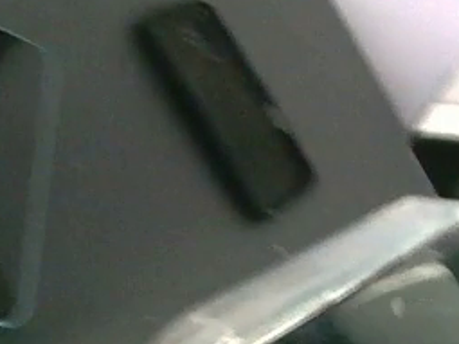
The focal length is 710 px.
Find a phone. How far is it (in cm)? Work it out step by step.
Pixel: (229, 110)
Endpoints: (168, 7), (285, 204)
Size in the image = √((285 − 168)² + (204 − 7)²) = 229 px
Actual size ≈ 14.5 cm
Distance = focal length × actual size ÷ size in the image = 710 × 14.5 ÷ 229 = 45.0 cm
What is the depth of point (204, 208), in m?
0.398
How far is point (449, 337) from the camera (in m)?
0.111
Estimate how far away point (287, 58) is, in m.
0.534
